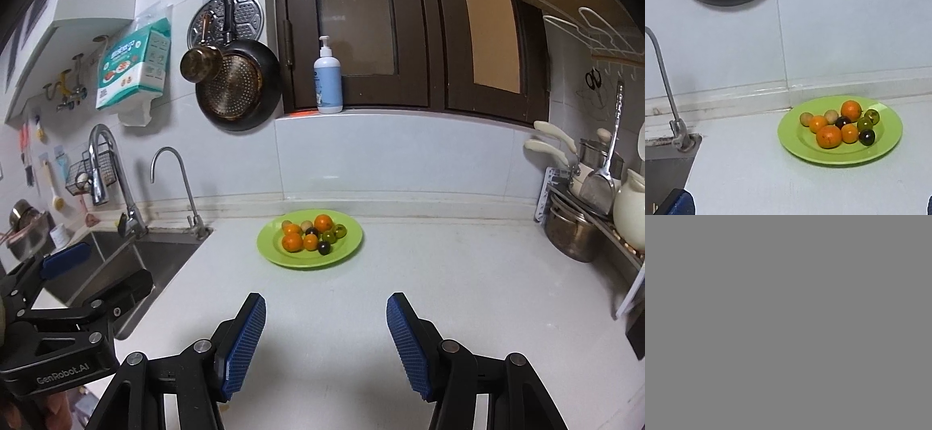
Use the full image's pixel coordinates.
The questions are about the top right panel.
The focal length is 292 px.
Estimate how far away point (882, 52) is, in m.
0.590
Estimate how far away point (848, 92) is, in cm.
61.1
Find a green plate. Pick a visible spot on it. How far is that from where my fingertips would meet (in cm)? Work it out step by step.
Where the fingertips would meet: pixel (810, 185), depth ~ 13.1 cm
Green plate: pixel (885, 146), depth ~ 44.7 cm
Forward = object depth - fingertip depth = 44.7 - 13.1 = 31.6 cm
Right of the fingertips ~ 11.8 cm
Down from the fingertips ~ 2.3 cm
Total distance = sqrt(forward**2 + right**2 + down**2) = sqrt(31.6**2 + 11.8**2 + 2.3**2) = 33.8 cm
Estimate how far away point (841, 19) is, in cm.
54.9
